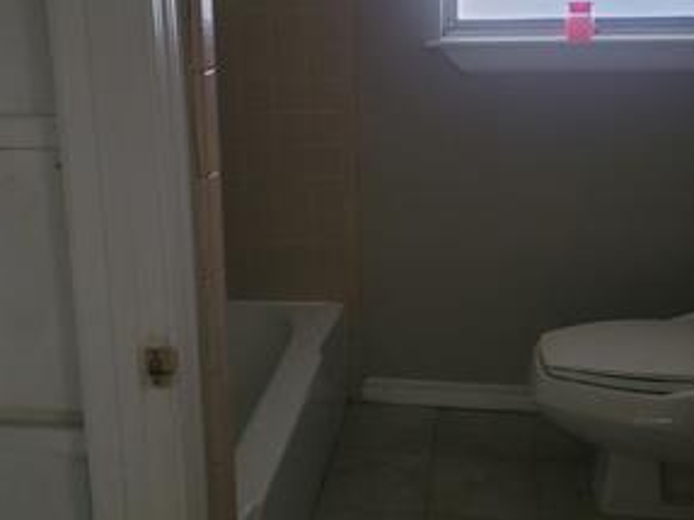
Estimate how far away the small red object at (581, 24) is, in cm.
260.2
